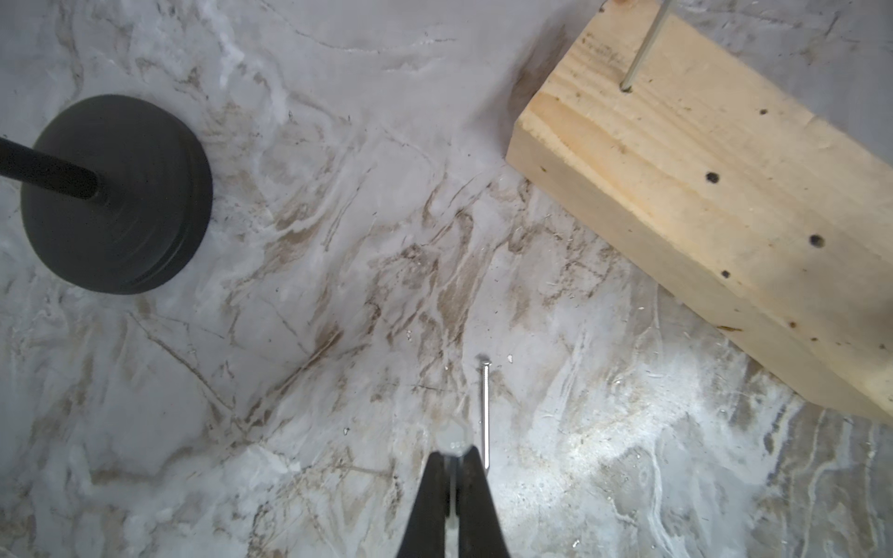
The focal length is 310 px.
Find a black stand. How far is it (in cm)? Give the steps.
Location: (113, 173)
Edges: (72, 105), (160, 284)
Size in the image = sqrt((160 - 72)^2 + (284 - 105)^2) = 199 px
Real size: about 11.6 cm
Depth = focal length * real size / size in the image = 310 * 11.6 / 199 = 18.1 cm
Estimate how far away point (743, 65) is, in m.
0.136
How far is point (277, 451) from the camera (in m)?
0.184
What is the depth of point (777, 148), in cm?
13.3
